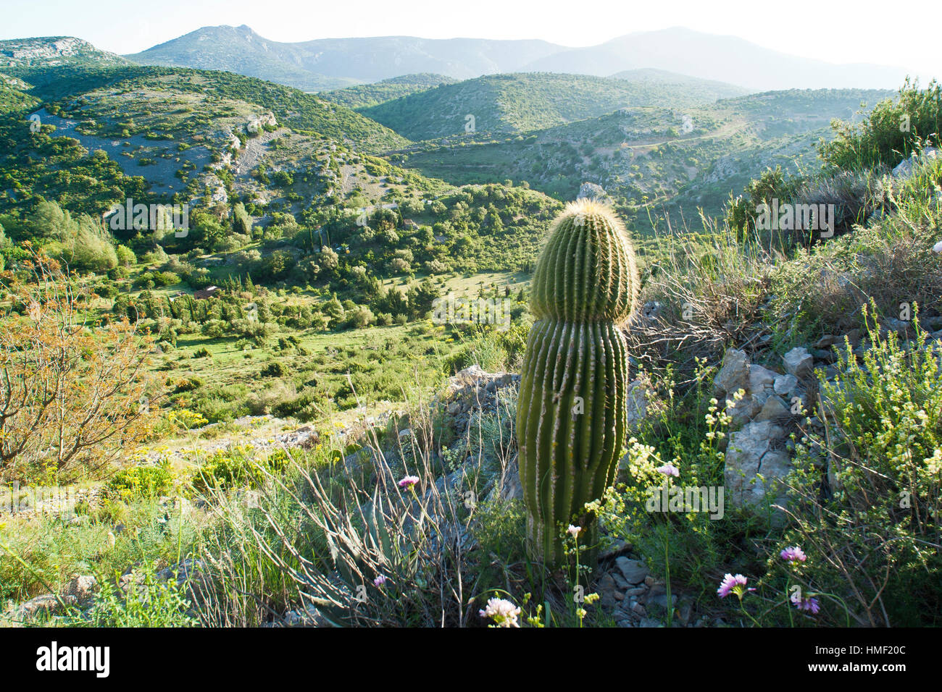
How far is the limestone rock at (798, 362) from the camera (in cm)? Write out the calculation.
Edge pixels: (800, 346), (800, 378)
Real span ≈ 20.7 cm
Span in pixels = 378 − 346 = 32 px
Focal length ≈ 450 px
Distance from the camera = focal length × real span / span in pixels = 450 × 20.7 / 32 = 291.1 cm
